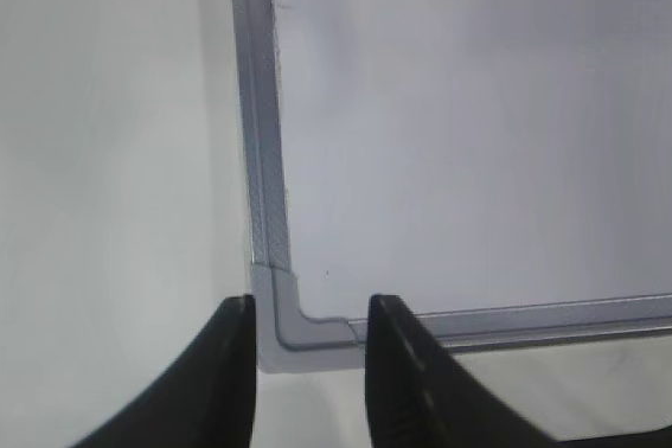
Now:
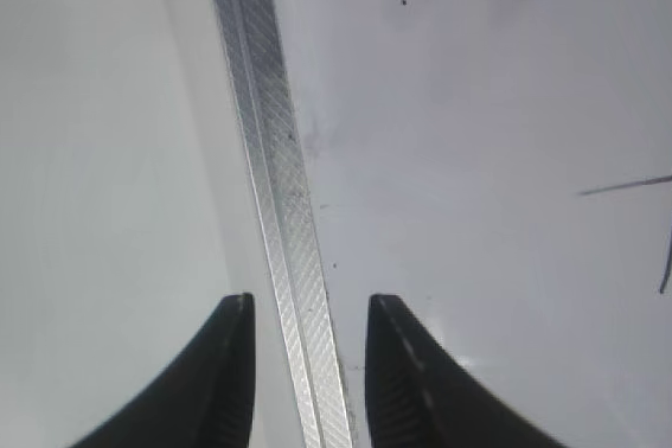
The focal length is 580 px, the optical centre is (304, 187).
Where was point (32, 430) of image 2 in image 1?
[54, 114]
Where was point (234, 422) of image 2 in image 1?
on the gripper
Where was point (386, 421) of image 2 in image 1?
on the gripper
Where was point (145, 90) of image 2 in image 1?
out of view
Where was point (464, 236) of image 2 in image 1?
out of view
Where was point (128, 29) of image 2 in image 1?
out of view
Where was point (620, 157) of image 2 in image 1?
out of view
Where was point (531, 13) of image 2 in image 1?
out of view
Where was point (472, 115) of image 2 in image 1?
out of view
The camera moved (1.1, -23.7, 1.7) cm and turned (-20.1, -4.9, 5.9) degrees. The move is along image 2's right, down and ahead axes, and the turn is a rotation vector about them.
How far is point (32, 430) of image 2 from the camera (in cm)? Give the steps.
Match in image 1: (54, 114)
Lens distortion: small
With the camera's turn undone = (54, 114) rotated by (20.1, 4.9, -5.9) degrees = (71, -78)
Parallax in y = -78 − 430 = -508 px
Pixels from centre = -78 − 187 = -265 px
Depth = (focal length × move down − pixels from centre × move ahead) ÷ parallax = (580 × (-23.7) − (-265) × 1.7) ÷ (-508) = (-13746 − (-450.5)) ÷ (-508) = -13295.5 ÷ (-508) = 26.2 cm
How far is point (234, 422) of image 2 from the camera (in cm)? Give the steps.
Match in image 1: it moves with the camera, so can't triangulate
Estimated depth ≈ 9.3 cm
